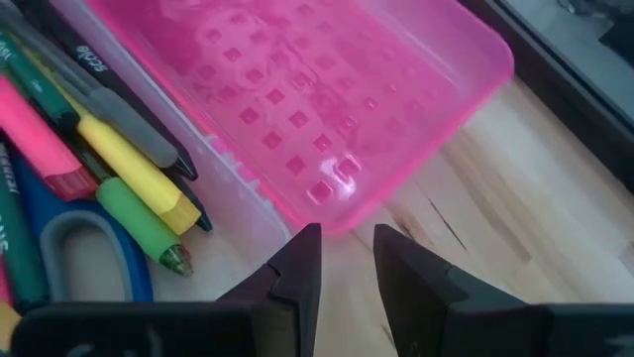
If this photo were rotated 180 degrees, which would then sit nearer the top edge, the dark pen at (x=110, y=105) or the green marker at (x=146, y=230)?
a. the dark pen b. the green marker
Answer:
b. the green marker
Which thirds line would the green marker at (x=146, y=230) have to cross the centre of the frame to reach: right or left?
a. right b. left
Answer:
a. right
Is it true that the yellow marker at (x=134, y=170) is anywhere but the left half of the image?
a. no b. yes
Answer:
a. no
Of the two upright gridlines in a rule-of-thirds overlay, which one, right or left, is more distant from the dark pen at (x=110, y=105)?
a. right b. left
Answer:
a. right
